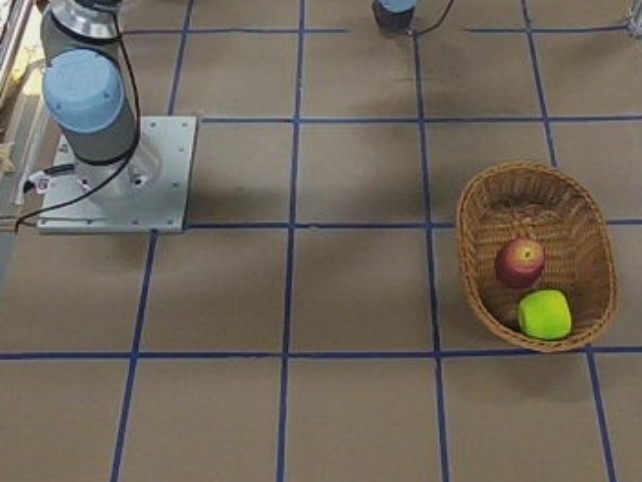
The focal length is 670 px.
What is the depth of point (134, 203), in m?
1.19
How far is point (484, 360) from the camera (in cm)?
105.8
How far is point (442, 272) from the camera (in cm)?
113.6
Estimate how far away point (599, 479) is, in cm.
96.9
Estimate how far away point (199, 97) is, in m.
1.33
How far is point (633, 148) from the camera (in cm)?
126.1
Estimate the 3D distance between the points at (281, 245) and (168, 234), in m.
0.20
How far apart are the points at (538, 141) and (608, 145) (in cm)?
12.9
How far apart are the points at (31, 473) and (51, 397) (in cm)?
11.4
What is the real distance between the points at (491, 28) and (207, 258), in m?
0.78
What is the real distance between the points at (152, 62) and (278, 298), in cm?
61.2
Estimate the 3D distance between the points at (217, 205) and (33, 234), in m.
0.32
